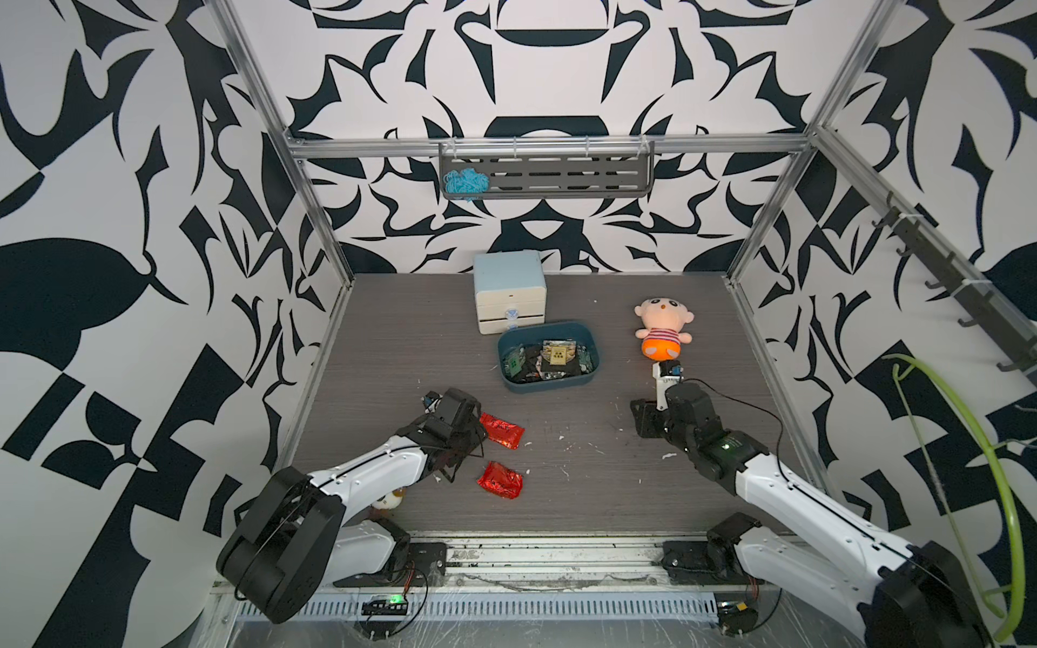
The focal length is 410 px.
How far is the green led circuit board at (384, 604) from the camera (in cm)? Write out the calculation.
Opposite edges: (361, 604), (408, 604)
Actual size ≈ 8.3 cm
Size in the image = 408 - 361 = 47 px
Distance = focal length × actual size / size in the image = 410 × 8.3 / 47 = 72.4 cm
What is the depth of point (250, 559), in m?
0.423
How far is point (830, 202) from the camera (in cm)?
89.1
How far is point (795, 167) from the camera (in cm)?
96.7
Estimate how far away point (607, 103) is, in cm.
88.3
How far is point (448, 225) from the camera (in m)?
1.134
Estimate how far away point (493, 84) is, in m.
0.854
